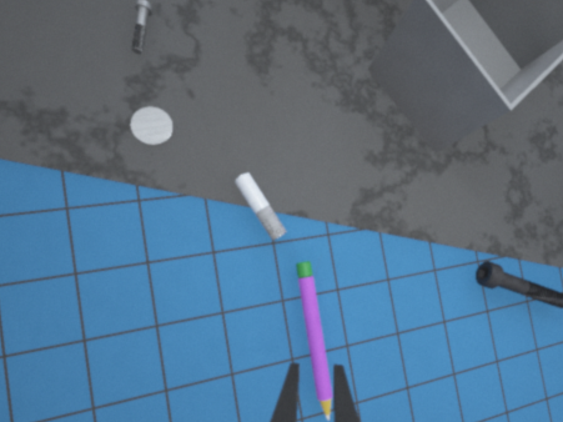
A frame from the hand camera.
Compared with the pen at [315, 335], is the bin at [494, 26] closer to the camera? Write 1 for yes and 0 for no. 0
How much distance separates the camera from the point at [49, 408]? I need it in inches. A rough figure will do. 7in
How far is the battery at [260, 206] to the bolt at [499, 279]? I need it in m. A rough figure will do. 0.17m
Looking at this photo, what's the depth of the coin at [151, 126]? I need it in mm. 212mm
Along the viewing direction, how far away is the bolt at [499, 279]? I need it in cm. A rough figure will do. 21cm
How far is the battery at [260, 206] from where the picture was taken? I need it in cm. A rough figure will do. 20cm
